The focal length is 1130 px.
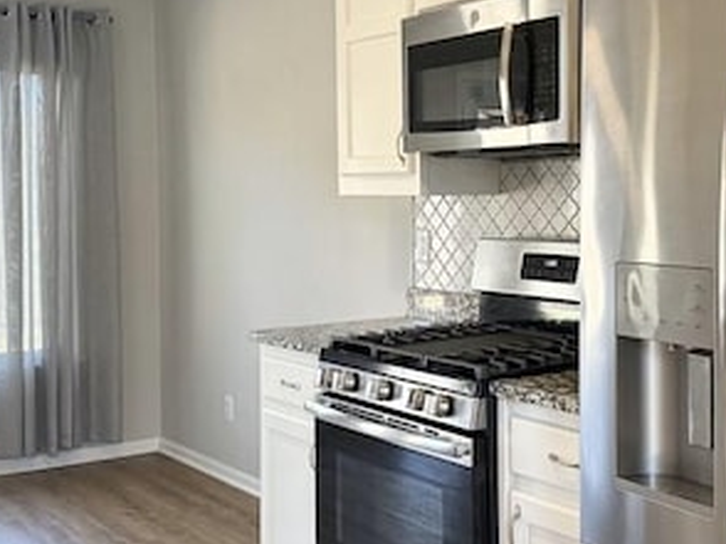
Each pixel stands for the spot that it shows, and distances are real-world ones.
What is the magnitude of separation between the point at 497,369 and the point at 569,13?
2.72 ft

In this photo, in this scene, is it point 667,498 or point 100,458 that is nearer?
point 667,498

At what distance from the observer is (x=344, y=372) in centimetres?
299

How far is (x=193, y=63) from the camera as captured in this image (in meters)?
5.57

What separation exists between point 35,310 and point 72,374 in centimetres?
36

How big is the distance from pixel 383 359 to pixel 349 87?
110cm

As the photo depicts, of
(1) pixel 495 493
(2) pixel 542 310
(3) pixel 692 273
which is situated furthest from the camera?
(2) pixel 542 310

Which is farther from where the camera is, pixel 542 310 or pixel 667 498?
pixel 542 310

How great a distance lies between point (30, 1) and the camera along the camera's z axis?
220 inches

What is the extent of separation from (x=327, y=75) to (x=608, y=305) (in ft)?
9.07

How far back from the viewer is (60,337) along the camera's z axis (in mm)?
5620

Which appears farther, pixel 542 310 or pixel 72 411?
pixel 72 411

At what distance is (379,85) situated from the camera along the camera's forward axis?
3.43 meters

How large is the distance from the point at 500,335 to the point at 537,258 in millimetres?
272

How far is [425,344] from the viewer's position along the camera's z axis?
9.68ft

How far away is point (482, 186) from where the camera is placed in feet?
11.2

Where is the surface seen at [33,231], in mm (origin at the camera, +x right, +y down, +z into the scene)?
(-1548, -198, 5553)

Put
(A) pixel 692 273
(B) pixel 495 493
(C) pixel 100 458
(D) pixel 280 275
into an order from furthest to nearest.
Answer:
(C) pixel 100 458
(D) pixel 280 275
(B) pixel 495 493
(A) pixel 692 273

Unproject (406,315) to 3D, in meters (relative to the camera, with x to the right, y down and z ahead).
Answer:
(0.16, 0.15, 4.00)

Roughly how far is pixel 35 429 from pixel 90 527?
106 cm

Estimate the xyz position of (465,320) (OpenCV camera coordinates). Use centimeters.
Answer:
(33, 15, 359)

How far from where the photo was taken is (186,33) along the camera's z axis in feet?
18.4

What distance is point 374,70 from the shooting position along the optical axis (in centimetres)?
346
